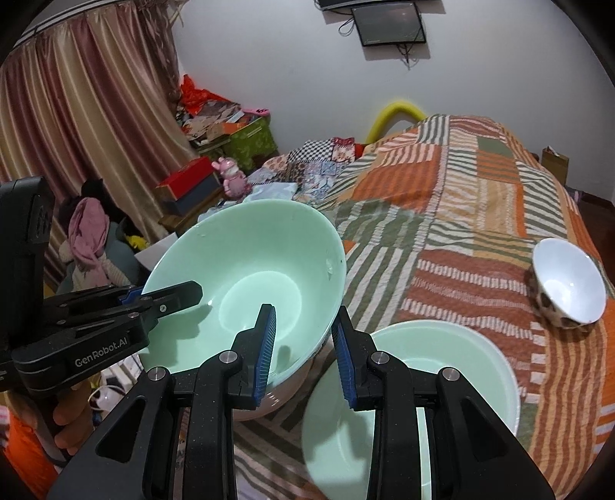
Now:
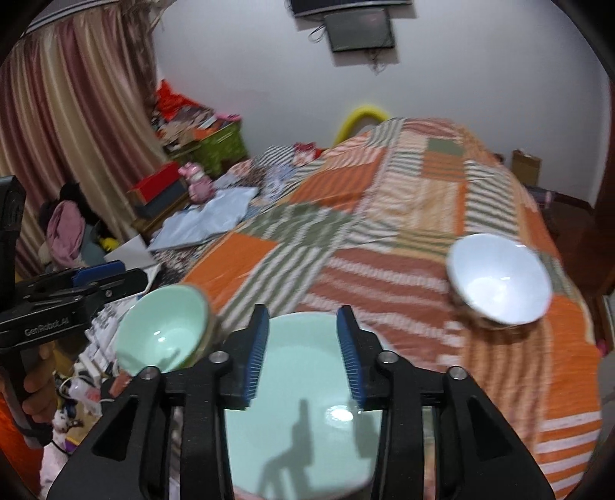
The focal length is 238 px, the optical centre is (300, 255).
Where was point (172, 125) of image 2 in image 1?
[198, 120]
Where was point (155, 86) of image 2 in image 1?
[177, 81]
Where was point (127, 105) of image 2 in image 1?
[150, 101]
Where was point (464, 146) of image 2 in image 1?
[510, 146]
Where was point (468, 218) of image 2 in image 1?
[527, 220]
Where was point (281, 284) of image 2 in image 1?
[372, 288]
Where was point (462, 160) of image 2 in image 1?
[513, 161]
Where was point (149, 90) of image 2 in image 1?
[172, 85]
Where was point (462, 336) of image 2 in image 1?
[544, 336]
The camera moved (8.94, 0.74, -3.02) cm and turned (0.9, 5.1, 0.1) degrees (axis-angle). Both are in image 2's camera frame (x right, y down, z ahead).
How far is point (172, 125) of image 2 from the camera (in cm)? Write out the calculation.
In image 1: (198, 120)
Lens distortion: too large to triangulate
Depth ≈ 152.9 cm
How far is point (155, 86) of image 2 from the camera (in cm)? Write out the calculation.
In image 1: (177, 81)
Lens distortion: too large to triangulate
Depth ≈ 139.6 cm
